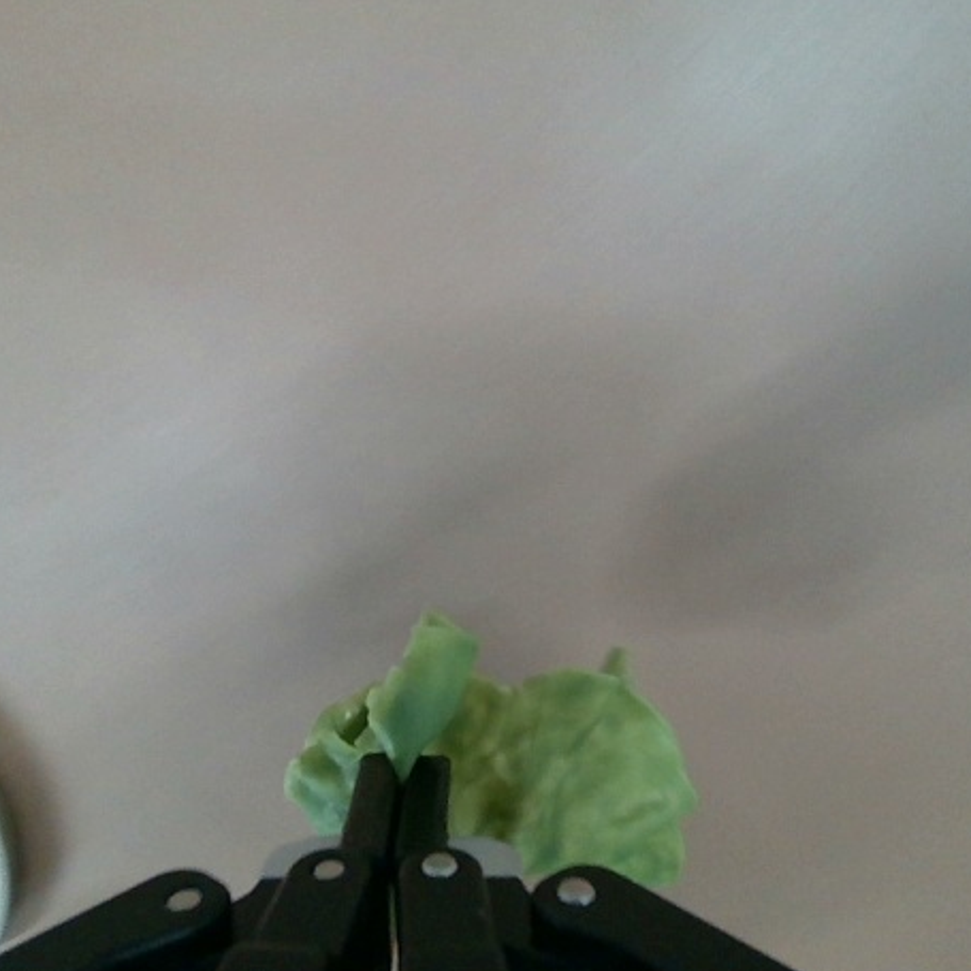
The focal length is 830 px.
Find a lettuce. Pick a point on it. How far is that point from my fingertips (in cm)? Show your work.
Where the fingertips would meet: at (405, 794), depth ≈ 16.4 cm
Lettuce: at (566, 767), depth ≈ 16.3 cm
Ahead = object depth - fingertip depth = 16.3 - 16.4 = -0.1 cm
Right of the fingertips ≈ 3.2 cm
Down from the fingertips ≈ -0.6 cm
Total distance = √(ahead² + right² + down²) = √((-0.1)² + 3.2² + (-0.6)²) = 3.3 cm
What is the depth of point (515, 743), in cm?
16.5
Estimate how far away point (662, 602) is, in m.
0.321
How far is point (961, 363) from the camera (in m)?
0.276
